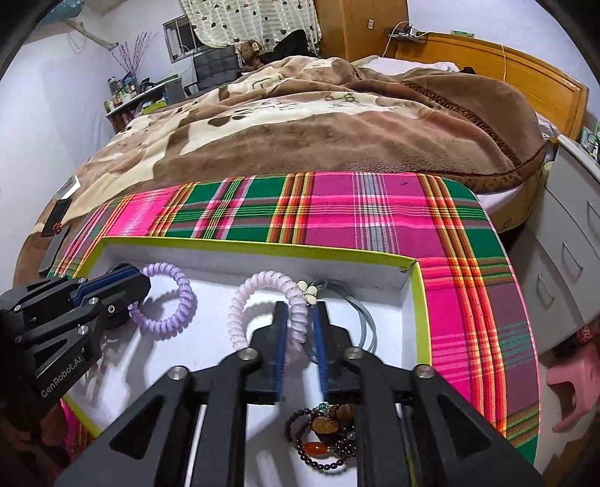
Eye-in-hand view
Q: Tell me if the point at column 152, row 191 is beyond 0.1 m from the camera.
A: yes
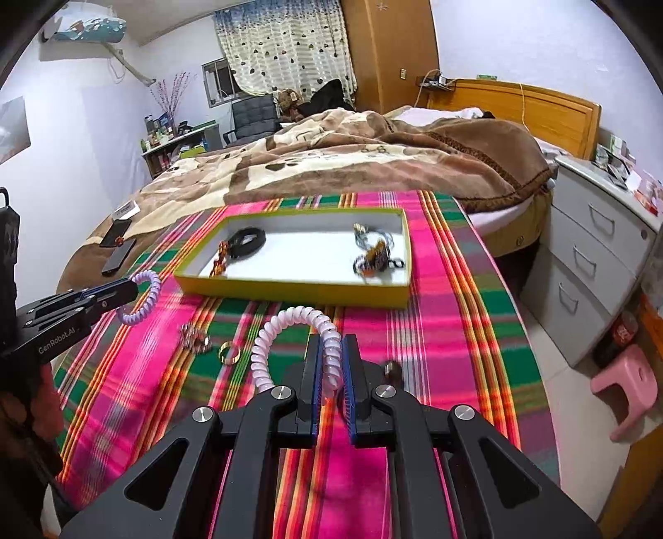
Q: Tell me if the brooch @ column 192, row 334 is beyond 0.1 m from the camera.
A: yes
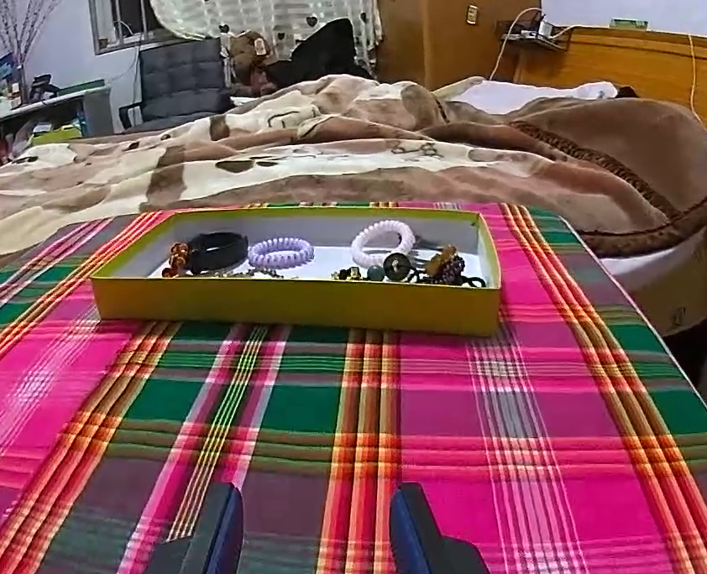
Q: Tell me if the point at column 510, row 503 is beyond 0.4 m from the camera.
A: no
